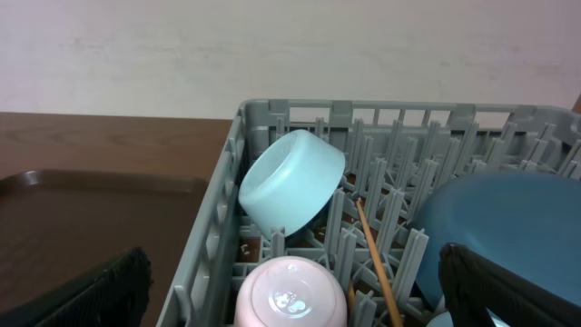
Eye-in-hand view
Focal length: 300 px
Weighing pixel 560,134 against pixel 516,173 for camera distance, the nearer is pixel 516,173.
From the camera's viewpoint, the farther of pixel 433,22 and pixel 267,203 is pixel 433,22.
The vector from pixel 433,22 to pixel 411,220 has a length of 38 cm.
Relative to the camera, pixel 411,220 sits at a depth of 33 cm.
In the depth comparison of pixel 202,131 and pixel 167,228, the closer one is pixel 167,228.
